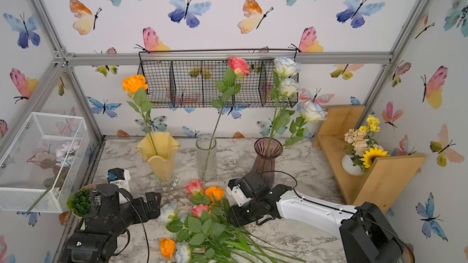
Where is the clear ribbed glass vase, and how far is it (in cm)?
(205, 149), 95.6 cm
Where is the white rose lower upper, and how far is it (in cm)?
(183, 253), 83.5 cm
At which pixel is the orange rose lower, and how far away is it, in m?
(168, 246), 0.860 m
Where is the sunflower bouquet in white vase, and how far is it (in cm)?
(358, 143), 88.5 cm
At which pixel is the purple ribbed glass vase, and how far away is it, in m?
(266, 149), 0.950 m
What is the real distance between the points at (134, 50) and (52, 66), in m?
0.28
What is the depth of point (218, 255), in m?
0.86
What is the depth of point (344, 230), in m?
0.48
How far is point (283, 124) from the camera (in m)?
0.89
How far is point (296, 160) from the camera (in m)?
1.15
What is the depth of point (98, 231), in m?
0.54
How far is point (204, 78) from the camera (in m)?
1.00
